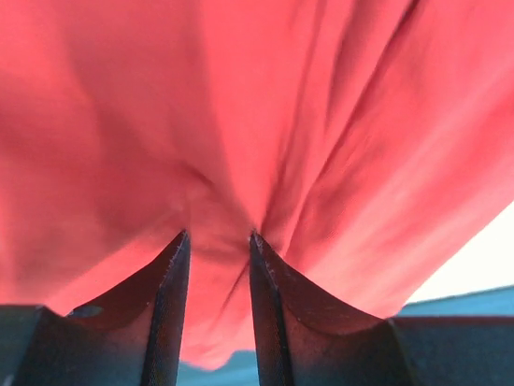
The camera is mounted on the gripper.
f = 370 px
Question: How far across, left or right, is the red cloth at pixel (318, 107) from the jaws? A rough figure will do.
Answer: right: 3 centimetres

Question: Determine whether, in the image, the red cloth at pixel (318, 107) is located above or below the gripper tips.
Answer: above

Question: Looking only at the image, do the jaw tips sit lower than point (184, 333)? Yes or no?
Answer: no

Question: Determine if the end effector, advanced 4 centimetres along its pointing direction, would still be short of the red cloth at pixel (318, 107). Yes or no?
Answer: no

